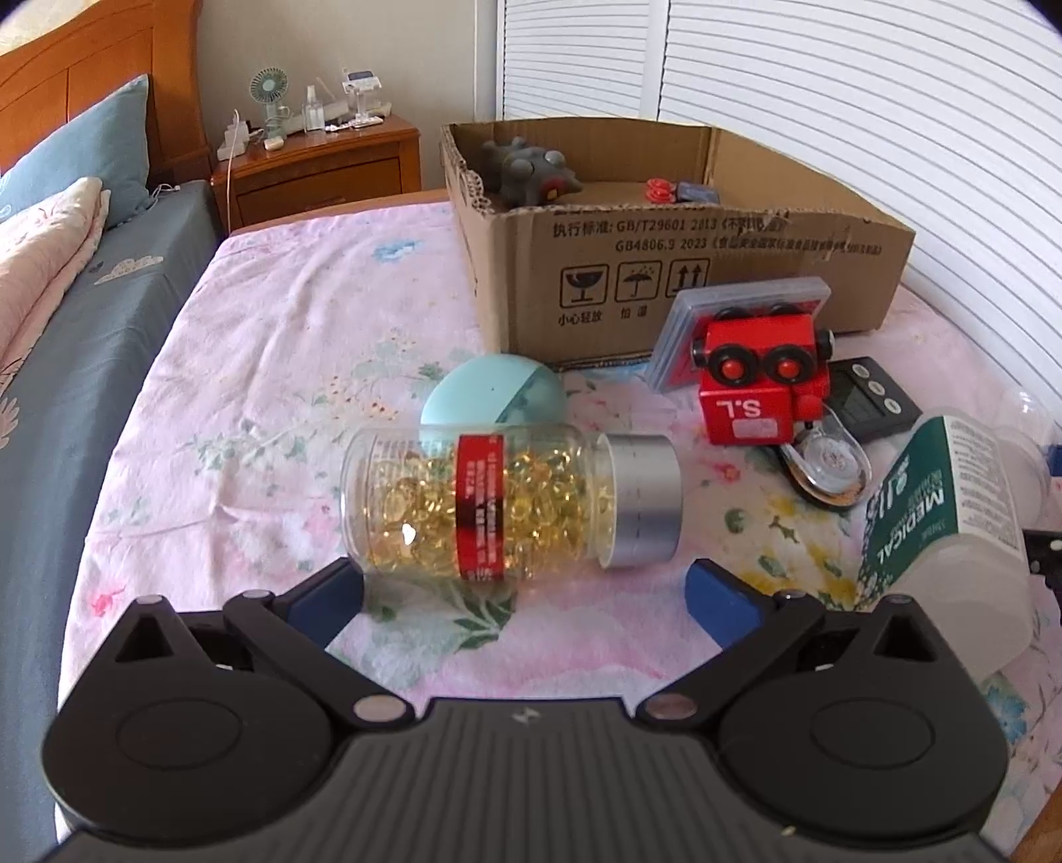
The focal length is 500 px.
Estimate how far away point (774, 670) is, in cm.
6.7
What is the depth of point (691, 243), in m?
0.186
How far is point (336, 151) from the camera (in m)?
0.871
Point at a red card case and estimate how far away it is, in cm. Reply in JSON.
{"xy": [708, 303], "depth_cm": 17.2}
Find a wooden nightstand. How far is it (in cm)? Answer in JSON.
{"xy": [326, 166], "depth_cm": 88.3}
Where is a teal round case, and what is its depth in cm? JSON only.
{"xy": [494, 397], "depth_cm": 17.7}
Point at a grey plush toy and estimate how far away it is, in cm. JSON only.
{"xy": [527, 169], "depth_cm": 30.2}
